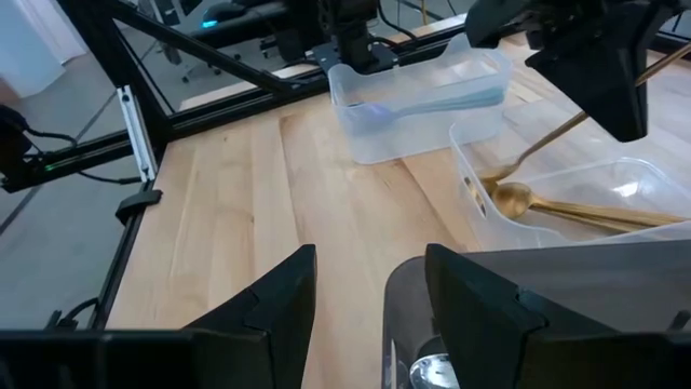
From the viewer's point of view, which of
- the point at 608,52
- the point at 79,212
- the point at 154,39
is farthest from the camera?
the point at 79,212

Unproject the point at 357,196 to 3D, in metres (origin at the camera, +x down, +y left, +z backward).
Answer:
(0.000, -0.017, -0.391)

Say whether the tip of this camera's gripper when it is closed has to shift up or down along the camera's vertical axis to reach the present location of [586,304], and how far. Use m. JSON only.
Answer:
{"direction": "down", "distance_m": 0.054}

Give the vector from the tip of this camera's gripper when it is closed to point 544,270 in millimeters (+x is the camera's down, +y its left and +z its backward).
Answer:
(28, -117, -110)

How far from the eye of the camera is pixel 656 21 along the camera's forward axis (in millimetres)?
215

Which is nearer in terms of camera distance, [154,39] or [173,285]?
[173,285]

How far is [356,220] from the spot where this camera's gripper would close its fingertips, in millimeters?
252

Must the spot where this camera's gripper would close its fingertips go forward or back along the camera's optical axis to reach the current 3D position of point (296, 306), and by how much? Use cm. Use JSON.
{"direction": "back", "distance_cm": 3.5}

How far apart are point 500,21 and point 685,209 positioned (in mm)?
244

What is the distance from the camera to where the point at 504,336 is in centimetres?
6.6

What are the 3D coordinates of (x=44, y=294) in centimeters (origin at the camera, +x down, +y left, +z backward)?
(44.4, 134.6, -156.9)

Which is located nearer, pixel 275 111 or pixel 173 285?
pixel 173 285

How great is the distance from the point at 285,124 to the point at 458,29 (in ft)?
1.261

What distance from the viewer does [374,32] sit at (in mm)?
729

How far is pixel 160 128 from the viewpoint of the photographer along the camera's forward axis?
0.586m

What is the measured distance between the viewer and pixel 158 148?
0.573 metres

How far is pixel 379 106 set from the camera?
1.244 feet

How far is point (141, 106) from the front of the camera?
557mm

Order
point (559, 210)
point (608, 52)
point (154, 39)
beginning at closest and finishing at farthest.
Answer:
point (608, 52), point (559, 210), point (154, 39)

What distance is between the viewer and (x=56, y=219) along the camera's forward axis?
2.035m

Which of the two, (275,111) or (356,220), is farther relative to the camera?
(275,111)

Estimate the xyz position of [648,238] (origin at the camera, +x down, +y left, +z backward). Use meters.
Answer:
(0.024, -0.177, -0.201)

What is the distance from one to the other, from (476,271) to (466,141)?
1.191 ft

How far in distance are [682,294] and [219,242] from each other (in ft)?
1.282

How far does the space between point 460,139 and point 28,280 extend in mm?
2120

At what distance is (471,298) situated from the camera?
77 millimetres

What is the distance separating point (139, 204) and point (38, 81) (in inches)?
188.65
